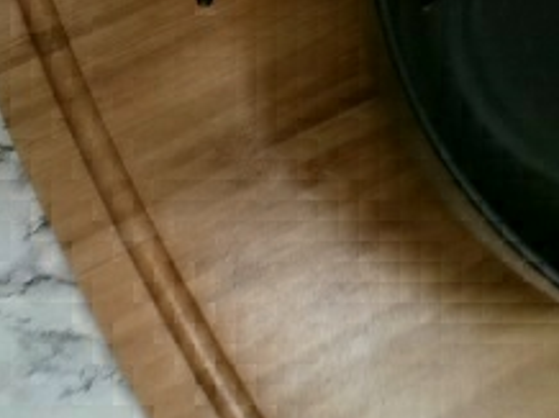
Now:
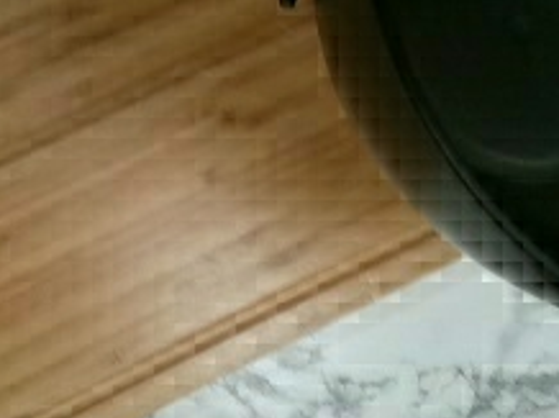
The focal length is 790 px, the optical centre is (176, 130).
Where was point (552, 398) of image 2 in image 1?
out of view
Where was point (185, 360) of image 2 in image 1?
out of view
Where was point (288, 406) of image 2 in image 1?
out of view
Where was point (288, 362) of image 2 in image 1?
out of view
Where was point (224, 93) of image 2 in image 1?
out of view
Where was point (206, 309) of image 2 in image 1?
out of view
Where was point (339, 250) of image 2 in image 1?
out of view
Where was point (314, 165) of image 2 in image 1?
out of view
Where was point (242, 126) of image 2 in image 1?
out of view
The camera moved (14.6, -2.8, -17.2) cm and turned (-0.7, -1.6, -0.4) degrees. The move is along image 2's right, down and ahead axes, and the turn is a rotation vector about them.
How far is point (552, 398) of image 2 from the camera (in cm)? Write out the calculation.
Same point in image 1: out of view, so can't triangulate
Depth: about 39.6 cm
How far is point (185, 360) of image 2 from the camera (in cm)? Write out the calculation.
Same point in image 1: out of view, so can't triangulate
Depth: about 37.7 cm
